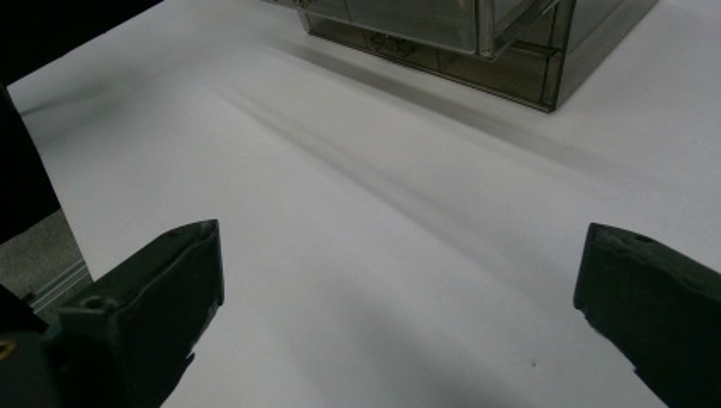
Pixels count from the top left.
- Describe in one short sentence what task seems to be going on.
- A robot gripper with its jaws open is over a table near a see-through container, perhaps to work with it, though the exact task isn't clear.
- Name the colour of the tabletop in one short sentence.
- The tabletop is white, looking greyish in the dim light.
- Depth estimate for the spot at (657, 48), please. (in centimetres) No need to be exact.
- 22 cm.
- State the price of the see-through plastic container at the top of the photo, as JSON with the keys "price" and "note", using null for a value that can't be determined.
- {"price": null, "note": "The price can't be told from the photo."}
